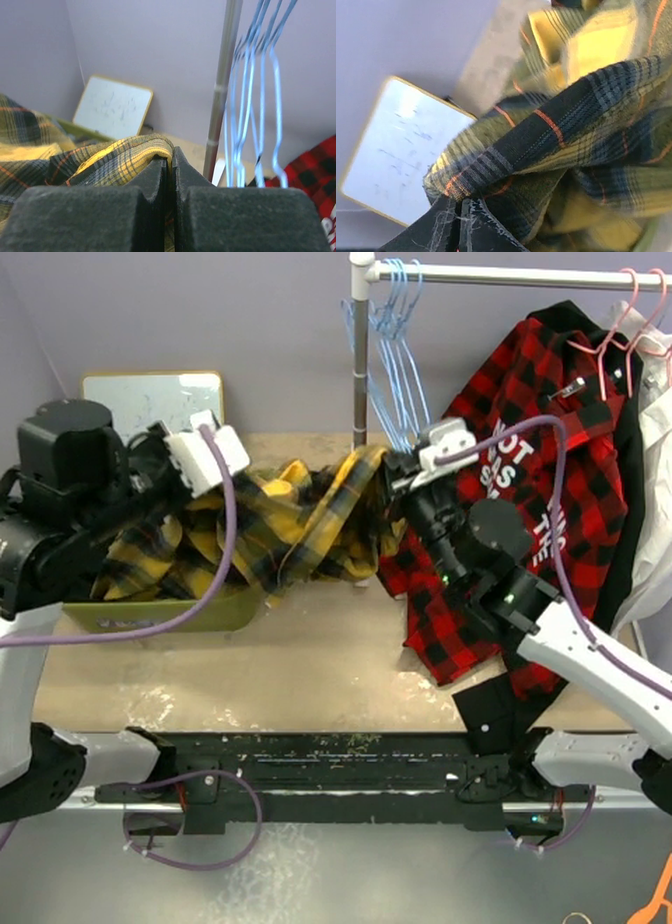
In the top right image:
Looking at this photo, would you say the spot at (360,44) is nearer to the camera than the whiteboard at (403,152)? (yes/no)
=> Yes
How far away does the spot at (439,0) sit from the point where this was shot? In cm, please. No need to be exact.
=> About 67 centimetres
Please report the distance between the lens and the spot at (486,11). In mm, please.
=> About 768 millimetres
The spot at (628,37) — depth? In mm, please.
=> About 173 millimetres
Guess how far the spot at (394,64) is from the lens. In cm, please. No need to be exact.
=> About 67 centimetres
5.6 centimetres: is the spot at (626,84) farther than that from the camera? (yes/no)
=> Yes
